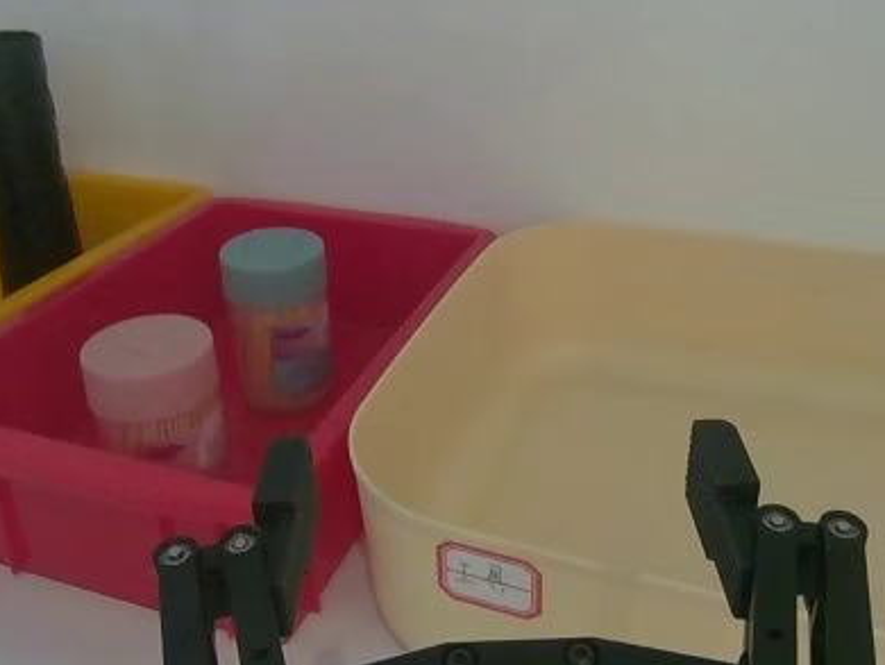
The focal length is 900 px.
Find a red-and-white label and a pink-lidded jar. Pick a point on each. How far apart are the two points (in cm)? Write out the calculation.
Red-and-white label: pixel (479, 577), depth ≈ 25.9 cm
Pink-lidded jar: pixel (153, 373), depth ≈ 32.5 cm
Difference in the image plane ≈ 12.9 cm
Depth difference = 32.5 - 25.9 = 6.6 cm
Distance = √(difference in the image plane² + depth difference²) = √(12.9² + 6.6²) = 14.5 cm
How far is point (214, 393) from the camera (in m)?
0.348
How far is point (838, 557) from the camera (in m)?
0.142
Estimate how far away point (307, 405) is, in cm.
43.8
